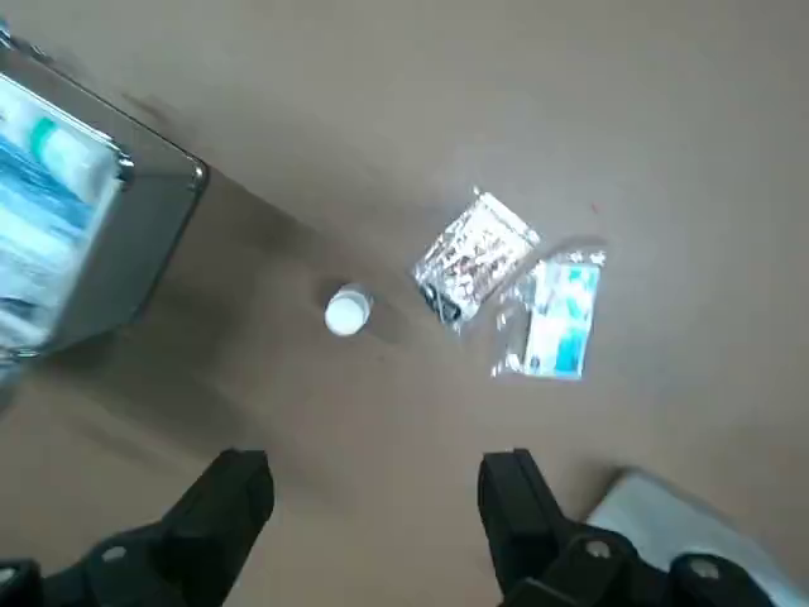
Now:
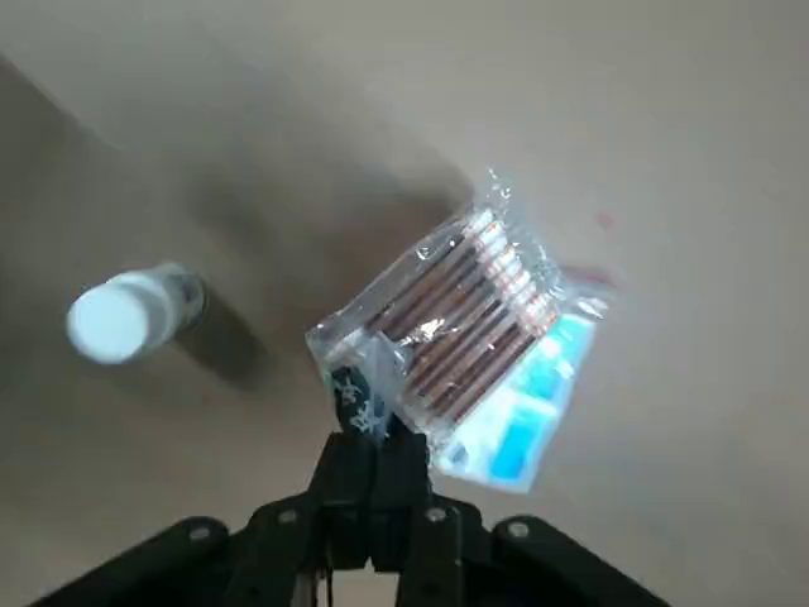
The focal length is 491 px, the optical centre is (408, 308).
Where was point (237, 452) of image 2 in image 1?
[403, 374]
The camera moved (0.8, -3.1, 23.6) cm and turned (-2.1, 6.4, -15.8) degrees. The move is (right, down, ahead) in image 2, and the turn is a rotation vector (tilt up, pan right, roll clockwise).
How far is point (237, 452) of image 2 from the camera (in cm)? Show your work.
In image 1: (403, 374)
Lens distortion: small
With the camera's turn undone = (403, 374) rotated by (2.1, -6.4, 15.8) degrees = (333, 345)
Parallax in y = 345 − 452 = -107 px
Pixels from centre = 345 − 308 = 37 px
Depth = (focal length × move down − pixels from centre × move ahead) / parallax = (491 × (-3.1) − 37 × 23.6) / (-107) = (-1522.1 − 873.2) / (-107) = -2395.3 / (-107) = 22.4 cm
